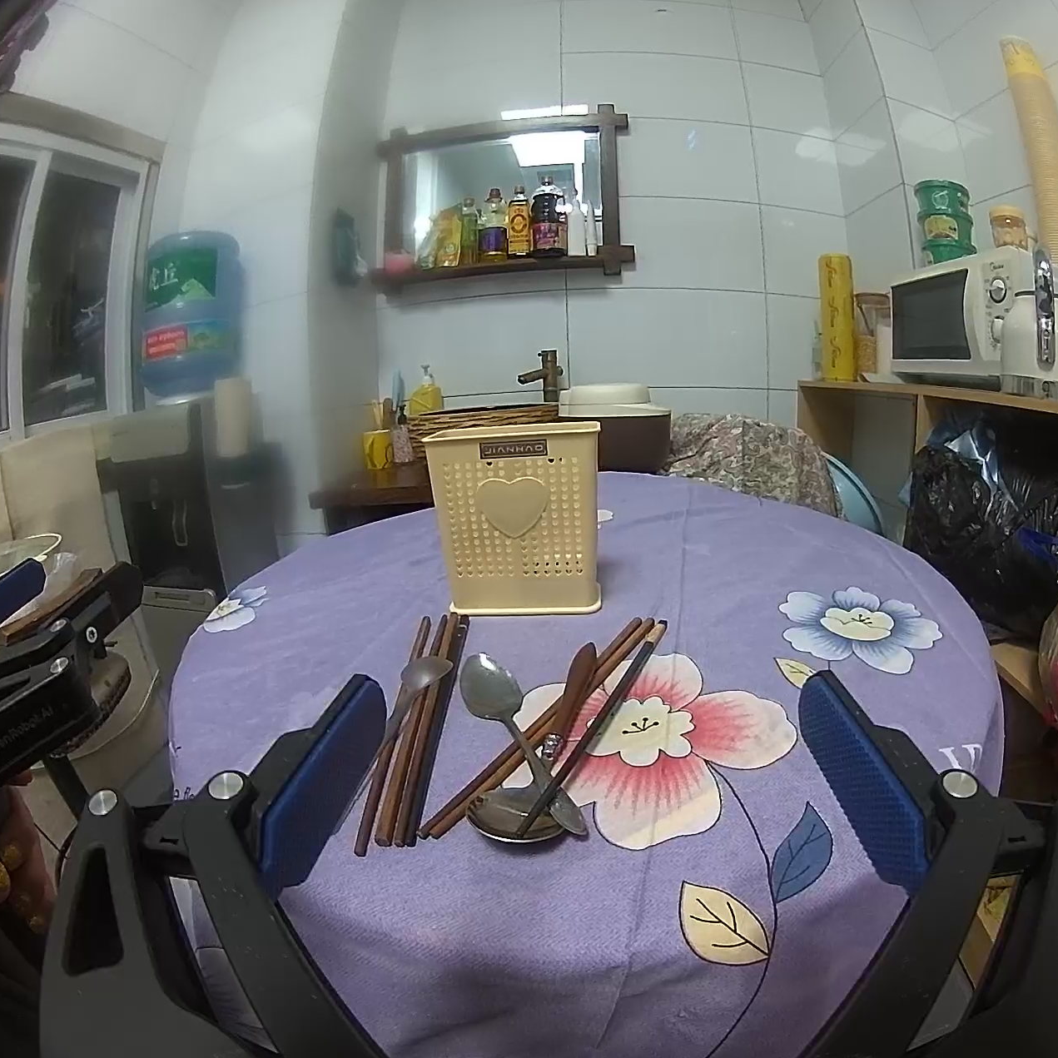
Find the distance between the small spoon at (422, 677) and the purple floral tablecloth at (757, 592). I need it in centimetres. Around 30.0 centimeters, point to point.
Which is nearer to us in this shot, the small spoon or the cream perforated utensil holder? The closer one is the small spoon.
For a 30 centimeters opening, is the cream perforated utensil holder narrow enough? Yes
